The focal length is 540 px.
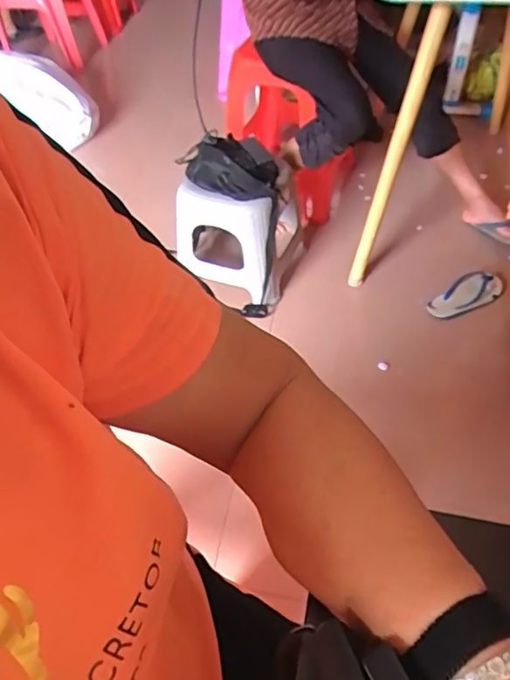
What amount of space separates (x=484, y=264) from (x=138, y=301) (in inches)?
64.72

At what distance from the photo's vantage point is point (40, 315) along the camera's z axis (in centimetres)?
21.0

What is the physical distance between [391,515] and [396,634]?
5.2 centimetres

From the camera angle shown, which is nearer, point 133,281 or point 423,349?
point 133,281

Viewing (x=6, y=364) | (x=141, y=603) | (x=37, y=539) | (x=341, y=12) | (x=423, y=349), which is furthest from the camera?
(x=423, y=349)

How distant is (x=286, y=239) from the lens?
163.6cm

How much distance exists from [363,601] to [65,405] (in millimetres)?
166

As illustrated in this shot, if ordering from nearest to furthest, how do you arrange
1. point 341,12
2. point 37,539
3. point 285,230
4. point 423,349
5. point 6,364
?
1. point 6,364
2. point 37,539
3. point 341,12
4. point 423,349
5. point 285,230

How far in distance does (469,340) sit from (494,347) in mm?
64

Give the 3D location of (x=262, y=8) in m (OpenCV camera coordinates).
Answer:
(0.018, -0.789, 1.297)

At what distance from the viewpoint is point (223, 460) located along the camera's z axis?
0.356 metres

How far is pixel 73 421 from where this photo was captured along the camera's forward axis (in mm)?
219

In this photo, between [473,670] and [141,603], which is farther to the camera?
[141,603]

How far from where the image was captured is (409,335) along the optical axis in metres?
1.465

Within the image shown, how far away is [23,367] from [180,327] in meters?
0.087

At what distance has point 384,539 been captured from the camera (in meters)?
0.261

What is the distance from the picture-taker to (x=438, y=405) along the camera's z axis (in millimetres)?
1378

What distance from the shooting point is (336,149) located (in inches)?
53.90

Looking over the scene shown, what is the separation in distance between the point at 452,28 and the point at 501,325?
108.8 centimetres

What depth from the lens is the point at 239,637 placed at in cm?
54.1

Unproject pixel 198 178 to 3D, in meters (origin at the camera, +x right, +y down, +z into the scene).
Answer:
(-0.135, -0.385, 1.301)

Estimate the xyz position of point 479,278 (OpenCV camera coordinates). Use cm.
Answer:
(62.9, -17.2, 152.4)

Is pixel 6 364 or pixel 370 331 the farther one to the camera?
pixel 370 331
